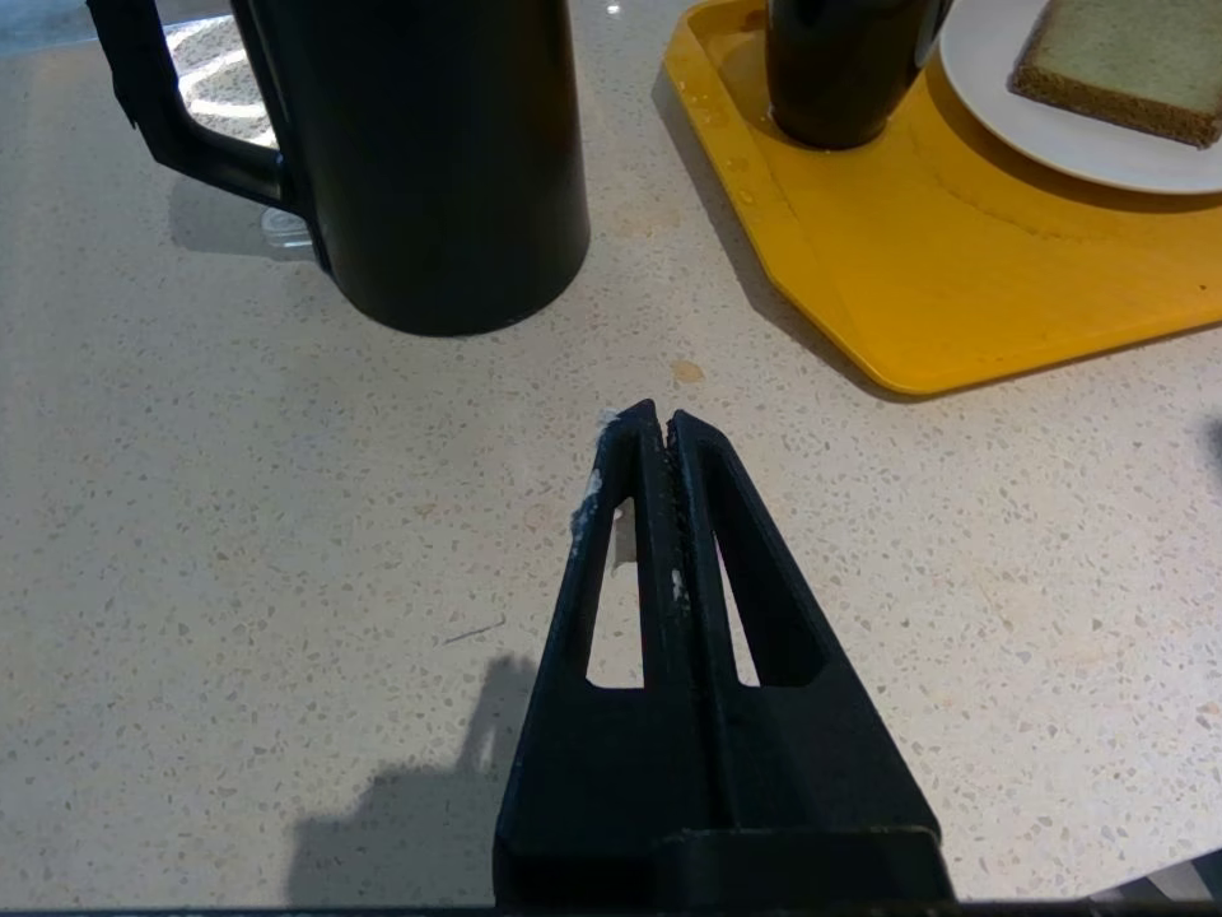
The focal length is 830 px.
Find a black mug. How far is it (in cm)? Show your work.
Location: (848, 46)
Edge pixels: (768, 74), (917, 74)
Size in pixels = 917 - 768 = 149 px
Real size ≈ 7.4 cm
Distance from the camera = focal length * real size / size in pixels = 830 * 7.4 / 149 = 41.2 cm
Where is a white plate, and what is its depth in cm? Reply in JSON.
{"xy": [1097, 150], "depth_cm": 44.3}
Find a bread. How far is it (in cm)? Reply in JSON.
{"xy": [1125, 61], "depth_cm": 45.1}
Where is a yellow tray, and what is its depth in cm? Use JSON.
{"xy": [978, 269], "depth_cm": 41.3}
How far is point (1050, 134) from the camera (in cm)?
45.0
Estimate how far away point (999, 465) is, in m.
0.359
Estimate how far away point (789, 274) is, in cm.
37.9
